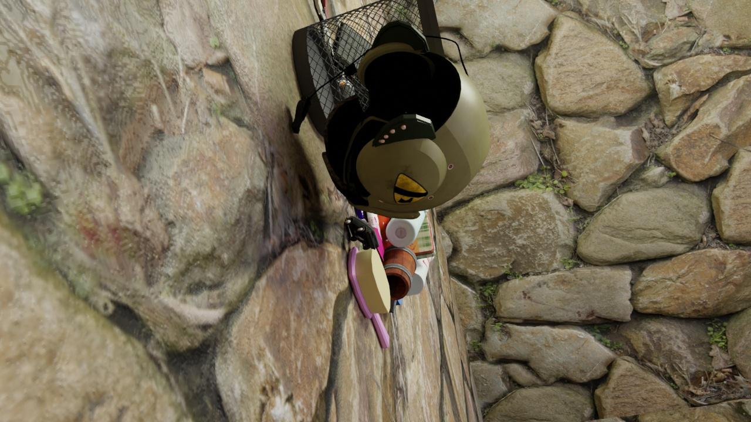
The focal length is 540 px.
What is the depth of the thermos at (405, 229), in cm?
120.5
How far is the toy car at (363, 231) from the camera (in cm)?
92.8
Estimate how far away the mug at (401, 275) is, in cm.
113.2
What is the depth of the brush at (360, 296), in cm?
97.0
